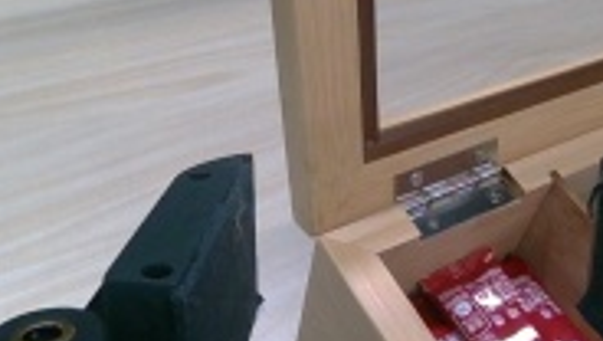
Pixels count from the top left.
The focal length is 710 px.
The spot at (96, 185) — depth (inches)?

~11.5 inches

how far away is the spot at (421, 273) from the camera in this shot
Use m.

~0.214 metres

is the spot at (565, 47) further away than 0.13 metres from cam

yes

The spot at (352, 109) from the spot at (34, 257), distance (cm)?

~14.6 centimetres

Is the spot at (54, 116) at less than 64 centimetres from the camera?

yes

